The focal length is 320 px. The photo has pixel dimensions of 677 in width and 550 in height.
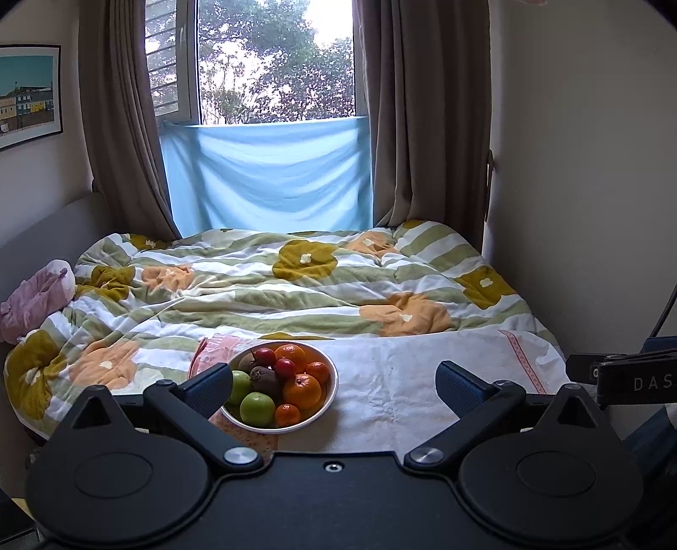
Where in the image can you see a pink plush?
(38, 300)

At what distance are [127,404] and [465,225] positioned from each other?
5.736 ft

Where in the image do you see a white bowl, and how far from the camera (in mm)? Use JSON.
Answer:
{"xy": [330, 391], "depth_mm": 468}

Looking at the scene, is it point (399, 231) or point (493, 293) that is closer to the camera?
point (493, 293)

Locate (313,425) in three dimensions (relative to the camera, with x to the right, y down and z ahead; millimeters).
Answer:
(-30, 198, 446)

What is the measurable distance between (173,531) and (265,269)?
120.6 cm

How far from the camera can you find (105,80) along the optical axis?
1.02 meters

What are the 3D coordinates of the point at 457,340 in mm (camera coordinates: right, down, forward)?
(249, 95, 599)

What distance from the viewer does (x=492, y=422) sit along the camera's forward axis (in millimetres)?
74

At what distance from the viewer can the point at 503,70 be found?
106.1cm

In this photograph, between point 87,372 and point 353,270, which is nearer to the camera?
point 87,372

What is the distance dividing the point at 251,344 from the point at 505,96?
1.51 metres

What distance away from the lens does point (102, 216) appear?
1341 mm

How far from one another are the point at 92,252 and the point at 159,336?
0.66 m

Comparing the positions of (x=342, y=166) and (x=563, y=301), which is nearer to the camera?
(x=563, y=301)

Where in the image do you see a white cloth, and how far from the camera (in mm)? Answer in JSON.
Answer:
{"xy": [402, 381], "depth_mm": 517}

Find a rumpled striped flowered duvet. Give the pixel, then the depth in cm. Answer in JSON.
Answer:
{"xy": [296, 287], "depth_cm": 110.1}

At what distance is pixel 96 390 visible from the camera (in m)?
0.08

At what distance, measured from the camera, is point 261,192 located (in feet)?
5.40

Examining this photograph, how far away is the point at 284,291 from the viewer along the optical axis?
1077 millimetres

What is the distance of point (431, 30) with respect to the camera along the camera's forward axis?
1010mm
